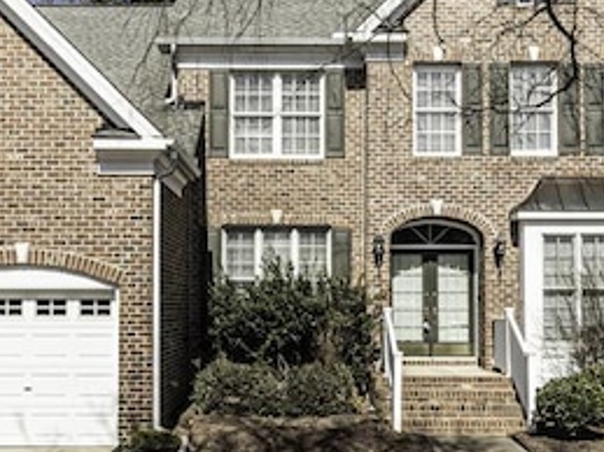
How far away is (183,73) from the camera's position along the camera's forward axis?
49.4 ft

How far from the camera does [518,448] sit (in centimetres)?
1033

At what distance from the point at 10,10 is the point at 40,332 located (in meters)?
4.60

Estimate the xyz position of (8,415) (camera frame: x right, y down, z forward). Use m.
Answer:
(-4.24, 2.73, 10.60)

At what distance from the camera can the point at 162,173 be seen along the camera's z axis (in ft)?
36.5

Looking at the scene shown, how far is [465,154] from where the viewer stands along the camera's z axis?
14.7 meters

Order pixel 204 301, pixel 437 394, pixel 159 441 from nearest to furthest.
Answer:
pixel 159 441
pixel 437 394
pixel 204 301

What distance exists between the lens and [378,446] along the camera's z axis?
32.5ft

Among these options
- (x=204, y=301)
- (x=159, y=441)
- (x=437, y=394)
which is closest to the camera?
(x=159, y=441)

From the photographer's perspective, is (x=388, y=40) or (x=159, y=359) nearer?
(x=159, y=359)

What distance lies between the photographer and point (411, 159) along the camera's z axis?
48.3 feet

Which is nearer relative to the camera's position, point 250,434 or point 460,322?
point 250,434

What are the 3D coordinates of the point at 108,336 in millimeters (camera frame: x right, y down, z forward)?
(-2810, 1610, 10816)

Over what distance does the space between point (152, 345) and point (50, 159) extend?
3.05m

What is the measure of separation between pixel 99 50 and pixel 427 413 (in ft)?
34.8

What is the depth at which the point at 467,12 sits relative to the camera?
15.1 meters

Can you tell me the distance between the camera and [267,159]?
586 inches

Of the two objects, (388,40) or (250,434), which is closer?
(250,434)

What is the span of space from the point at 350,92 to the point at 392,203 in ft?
7.76

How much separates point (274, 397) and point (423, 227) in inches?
210

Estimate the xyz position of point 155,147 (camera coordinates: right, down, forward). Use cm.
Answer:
(-206, -107, 1069)

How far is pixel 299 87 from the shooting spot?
15146mm

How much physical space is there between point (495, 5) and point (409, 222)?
4.46 m
